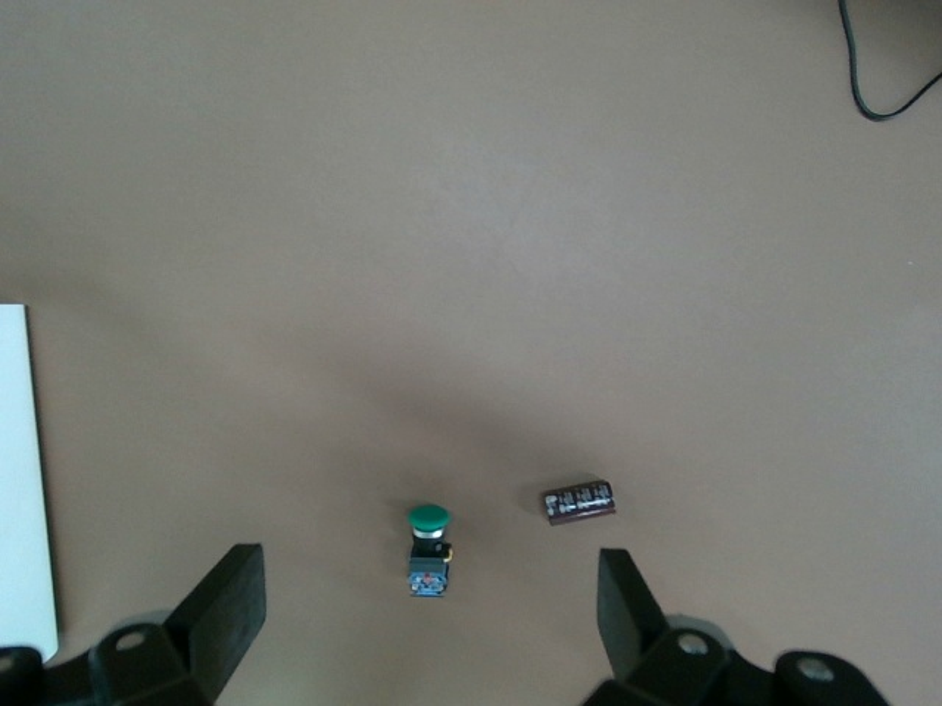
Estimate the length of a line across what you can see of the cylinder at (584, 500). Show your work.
Real size ~ 6.3 cm
Endpoints: (545, 509), (613, 494)
Size in pixels = sqrt((613 - 545)**2 + (509 - 494)**2) = 70 px
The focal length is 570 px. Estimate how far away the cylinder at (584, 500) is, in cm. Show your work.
Distance = focal length * real size / size in pixels = 570 * 6.3 / 70 = 51.3 cm
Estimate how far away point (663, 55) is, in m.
0.490
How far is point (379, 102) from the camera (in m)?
0.503
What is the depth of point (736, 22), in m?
0.485
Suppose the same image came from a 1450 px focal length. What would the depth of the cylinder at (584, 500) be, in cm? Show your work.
Distance = focal length * real size / size in pixels = 1450 * 6.3 / 70 = 130.5 cm
